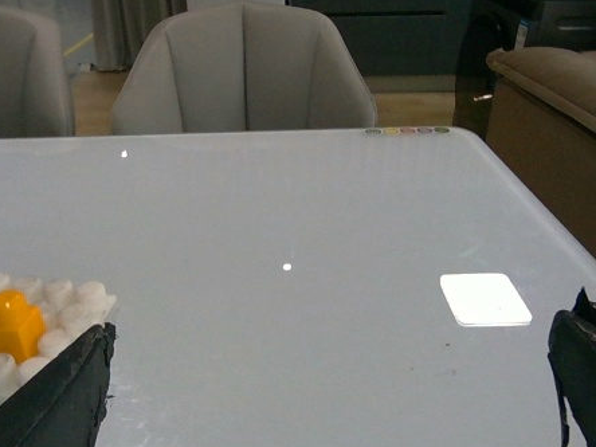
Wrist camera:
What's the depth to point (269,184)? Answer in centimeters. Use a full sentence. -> The distance from the camera to point (269,184) is 73.5 cm.
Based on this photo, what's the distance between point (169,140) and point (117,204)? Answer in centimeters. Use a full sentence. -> A straight line from point (169,140) to point (117,204) would be 21.2 cm long.
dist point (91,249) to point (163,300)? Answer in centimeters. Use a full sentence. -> Measured in 3D, the distance from point (91,249) to point (163,300) is 13.5 cm.
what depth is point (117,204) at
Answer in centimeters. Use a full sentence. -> The distance from the camera to point (117,204) is 68.1 cm.
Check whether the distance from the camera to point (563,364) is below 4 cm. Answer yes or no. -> no
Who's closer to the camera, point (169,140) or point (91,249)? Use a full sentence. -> Looking at point (169,140) and point (91,249), what sits nearer the lens is point (91,249).
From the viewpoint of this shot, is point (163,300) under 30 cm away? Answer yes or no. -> no
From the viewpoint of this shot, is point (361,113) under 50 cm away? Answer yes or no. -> no
